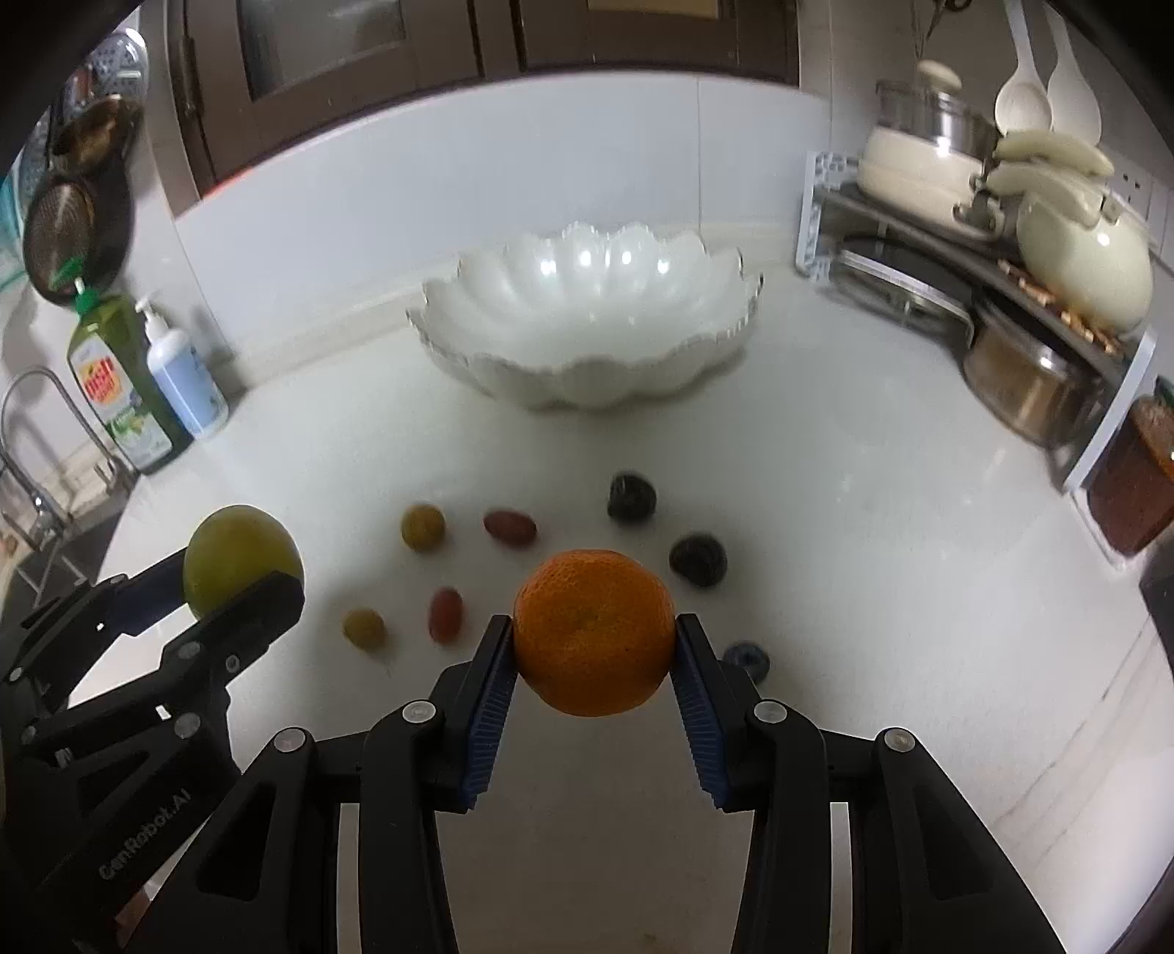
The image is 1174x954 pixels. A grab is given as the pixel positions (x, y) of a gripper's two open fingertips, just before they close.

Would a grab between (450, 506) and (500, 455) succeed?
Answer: No

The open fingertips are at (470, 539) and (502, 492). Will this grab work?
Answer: No

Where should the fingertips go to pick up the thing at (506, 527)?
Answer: [[492, 558], [530, 509]]

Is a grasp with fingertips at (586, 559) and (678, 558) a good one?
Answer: No

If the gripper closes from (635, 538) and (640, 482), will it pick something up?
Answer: Yes

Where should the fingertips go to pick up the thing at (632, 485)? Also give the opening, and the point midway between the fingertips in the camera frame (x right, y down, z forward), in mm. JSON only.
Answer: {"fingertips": [[589, 510], [673, 508]], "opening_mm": 48, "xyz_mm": [21, 3, 255]}

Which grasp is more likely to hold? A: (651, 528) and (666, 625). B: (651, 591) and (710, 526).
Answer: B

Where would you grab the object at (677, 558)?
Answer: [[678, 520], [715, 630]]

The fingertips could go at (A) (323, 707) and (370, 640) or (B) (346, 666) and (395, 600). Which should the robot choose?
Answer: B

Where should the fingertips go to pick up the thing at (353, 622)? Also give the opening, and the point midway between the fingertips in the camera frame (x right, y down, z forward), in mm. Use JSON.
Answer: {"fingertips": [[346, 663], [394, 603]], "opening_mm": 43, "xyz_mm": [-120, 70, 216]}

